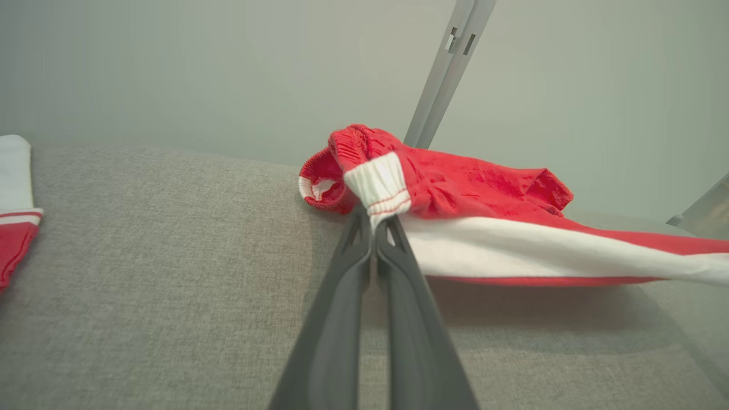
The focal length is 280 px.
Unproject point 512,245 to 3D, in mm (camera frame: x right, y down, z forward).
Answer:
(65, 22, 122)

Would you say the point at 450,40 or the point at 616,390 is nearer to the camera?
the point at 616,390

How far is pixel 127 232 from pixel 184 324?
0.07m

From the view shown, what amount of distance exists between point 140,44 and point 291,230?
450 millimetres

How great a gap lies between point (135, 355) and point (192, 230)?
0.252ft

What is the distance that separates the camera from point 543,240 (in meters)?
0.12

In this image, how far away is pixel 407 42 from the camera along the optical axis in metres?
0.46

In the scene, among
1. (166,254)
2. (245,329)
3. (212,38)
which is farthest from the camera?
(212,38)

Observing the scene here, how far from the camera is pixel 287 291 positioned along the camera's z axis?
0.16m

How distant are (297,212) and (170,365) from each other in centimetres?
12.1

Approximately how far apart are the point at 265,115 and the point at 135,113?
8.82 inches

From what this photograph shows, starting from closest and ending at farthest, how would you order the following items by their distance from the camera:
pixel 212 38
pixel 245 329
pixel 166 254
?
pixel 245 329, pixel 166 254, pixel 212 38

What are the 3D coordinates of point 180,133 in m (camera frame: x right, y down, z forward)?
(-0.344, -0.116, 0.509)

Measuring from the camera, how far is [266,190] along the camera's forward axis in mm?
227

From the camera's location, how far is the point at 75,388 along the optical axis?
0.10 m

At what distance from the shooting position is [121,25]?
0.40 m

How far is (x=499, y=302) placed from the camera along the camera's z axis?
0.19 meters

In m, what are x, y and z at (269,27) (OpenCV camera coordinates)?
(-0.148, -0.260, 0.424)

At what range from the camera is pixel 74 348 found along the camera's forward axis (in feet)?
0.36

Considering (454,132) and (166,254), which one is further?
(454,132)

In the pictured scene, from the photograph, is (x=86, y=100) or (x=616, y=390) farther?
(x=86, y=100)

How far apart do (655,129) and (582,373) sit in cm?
78.4

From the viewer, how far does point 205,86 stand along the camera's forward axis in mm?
465
